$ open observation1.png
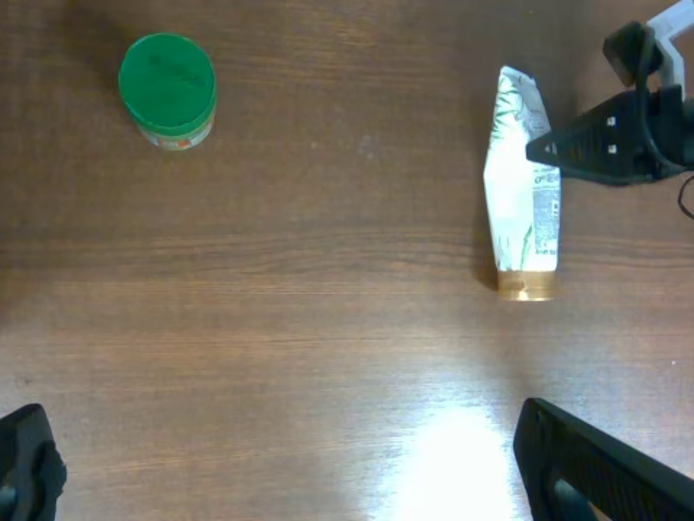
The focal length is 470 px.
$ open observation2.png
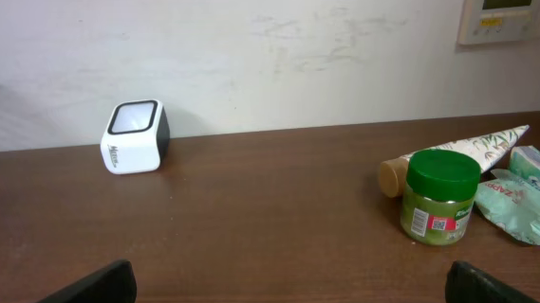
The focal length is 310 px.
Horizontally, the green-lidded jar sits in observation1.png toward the left.
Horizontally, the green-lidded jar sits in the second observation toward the right.
